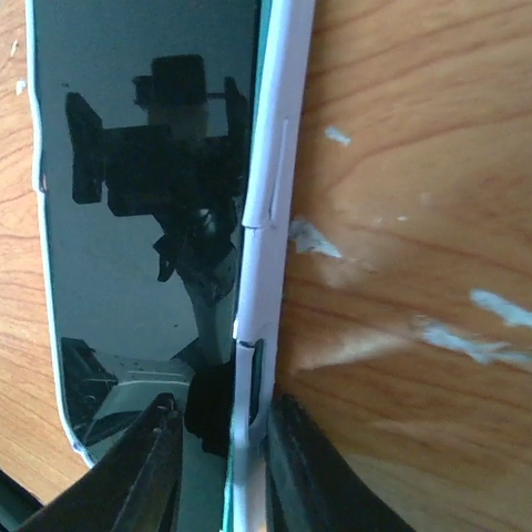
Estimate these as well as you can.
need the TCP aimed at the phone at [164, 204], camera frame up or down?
up
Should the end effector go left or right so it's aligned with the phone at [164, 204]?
left
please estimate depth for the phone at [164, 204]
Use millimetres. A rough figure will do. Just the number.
92
